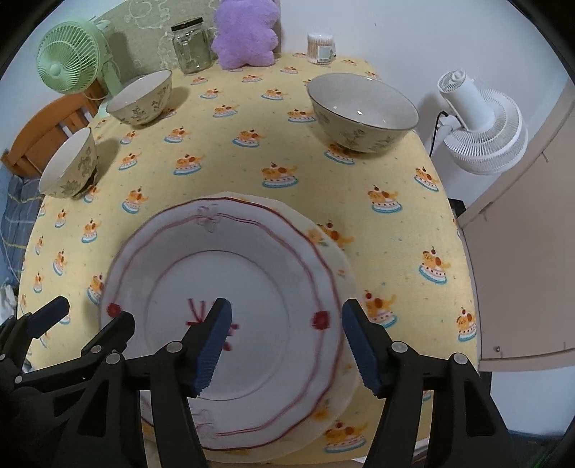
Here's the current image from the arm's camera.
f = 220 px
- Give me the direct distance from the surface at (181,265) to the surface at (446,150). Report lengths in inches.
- Around 26.0 inches.
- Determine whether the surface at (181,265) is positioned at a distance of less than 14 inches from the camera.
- Yes.
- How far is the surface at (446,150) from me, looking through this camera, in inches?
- Around 17.7 inches.
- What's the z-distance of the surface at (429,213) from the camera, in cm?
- Around 21.1 centimeters.
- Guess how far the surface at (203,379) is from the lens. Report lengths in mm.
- Around 69 millimeters.
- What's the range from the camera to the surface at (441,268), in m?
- Around 0.186 meters.
